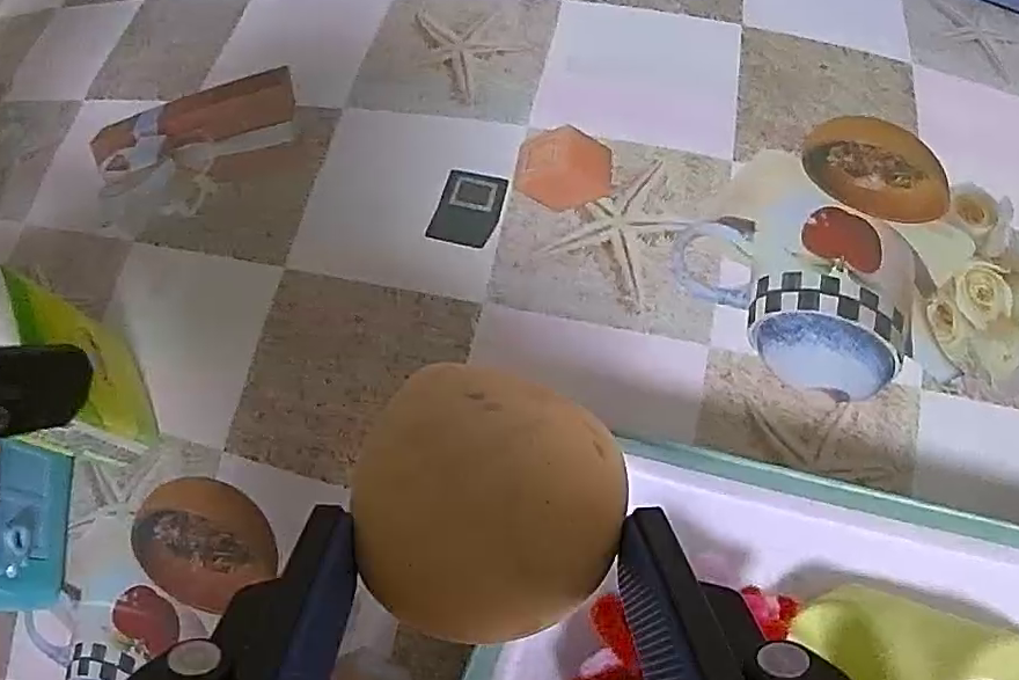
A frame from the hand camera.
| the tan ball near 489,489 distance from viewpoint | 0.113 m |
| breadth of the tan ball near 489,489 | 0.046 m |
